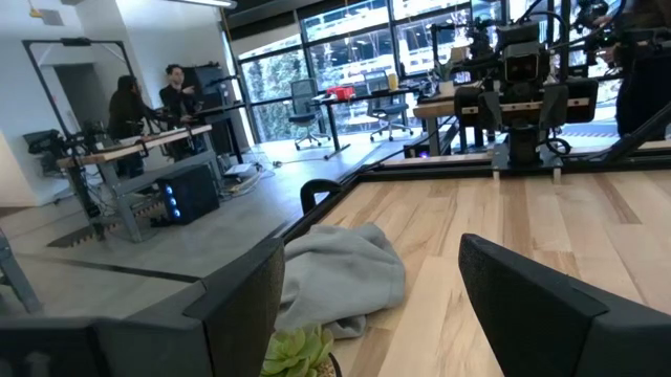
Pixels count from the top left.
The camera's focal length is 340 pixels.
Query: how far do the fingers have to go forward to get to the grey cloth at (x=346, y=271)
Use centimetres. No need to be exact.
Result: Estimated 23cm.
